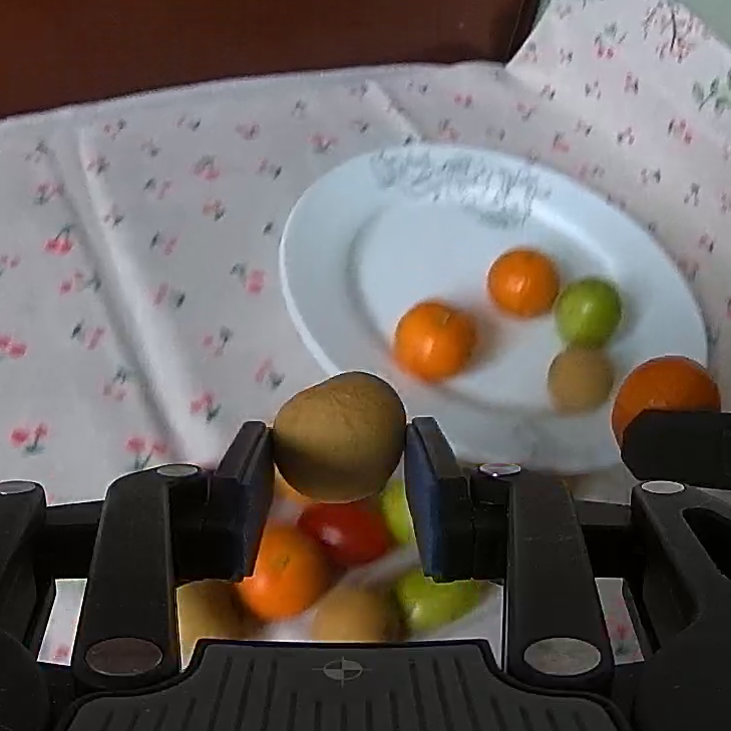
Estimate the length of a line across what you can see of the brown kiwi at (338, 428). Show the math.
True size ≈ 2.6 cm
Edges: (331, 377), (349, 501)
Apparent size = √((349 − 331)² + (501 − 377)²) = 125 px
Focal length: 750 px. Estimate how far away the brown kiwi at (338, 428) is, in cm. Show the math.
Distance from the camera = focal length × true size / apparent size = 750 × 2.6 / 125 = 15.6 cm
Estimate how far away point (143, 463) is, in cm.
25.5
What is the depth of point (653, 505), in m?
0.090
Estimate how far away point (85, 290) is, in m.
0.310
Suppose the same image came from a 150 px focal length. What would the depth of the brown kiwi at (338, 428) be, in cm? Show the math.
Distance from the camera = focal length × true size / apparent size = 150 × 2.6 / 125 = 3.1 cm
